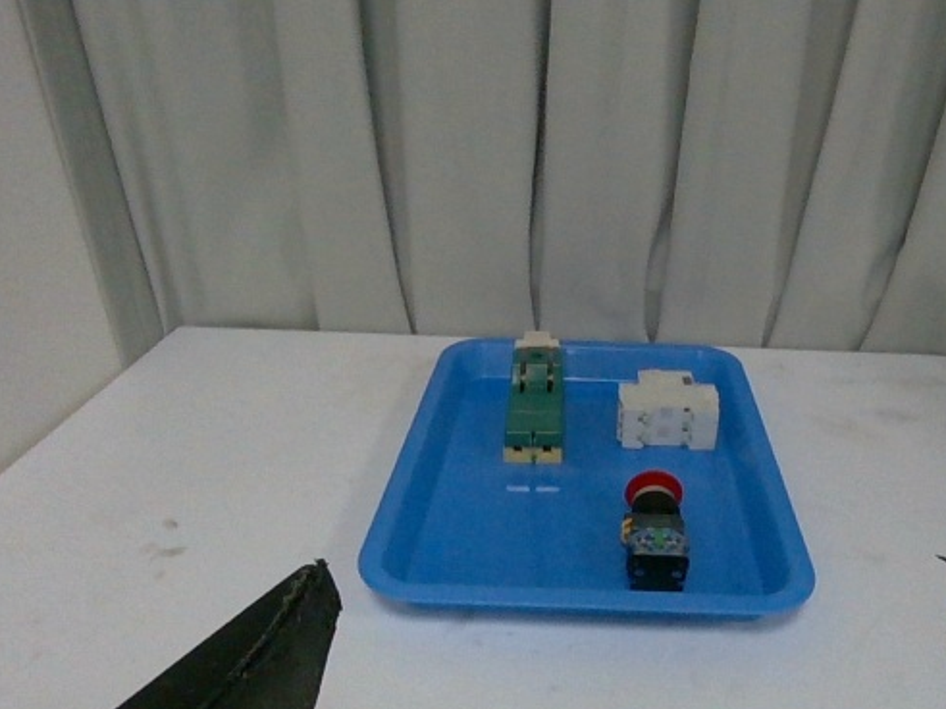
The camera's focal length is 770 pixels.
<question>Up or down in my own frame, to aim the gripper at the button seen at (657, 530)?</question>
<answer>Shift down.</answer>
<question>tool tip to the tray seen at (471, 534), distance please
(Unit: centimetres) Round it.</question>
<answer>About 42 centimetres.</answer>
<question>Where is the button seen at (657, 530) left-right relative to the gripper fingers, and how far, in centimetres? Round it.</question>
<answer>5 centimetres to the right or so.</answer>
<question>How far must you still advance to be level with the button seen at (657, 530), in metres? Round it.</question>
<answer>The button seen at (657, 530) is 0.29 metres ahead.</answer>
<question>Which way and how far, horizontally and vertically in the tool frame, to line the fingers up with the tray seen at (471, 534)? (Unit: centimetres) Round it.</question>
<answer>Shift 7 centimetres to the left and 26 centimetres down.</answer>
